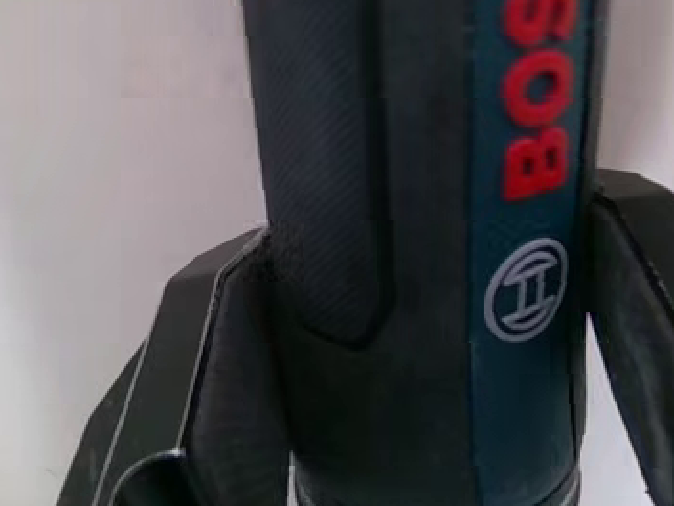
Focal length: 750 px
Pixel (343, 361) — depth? 0.080m
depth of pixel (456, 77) 0.063m
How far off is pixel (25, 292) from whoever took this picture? 0.125m
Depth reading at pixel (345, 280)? 0.075m
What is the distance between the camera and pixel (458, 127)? 0.064m
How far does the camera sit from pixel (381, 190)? 0.068m
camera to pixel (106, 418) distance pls 0.069m
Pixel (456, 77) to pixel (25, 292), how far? 0.090m
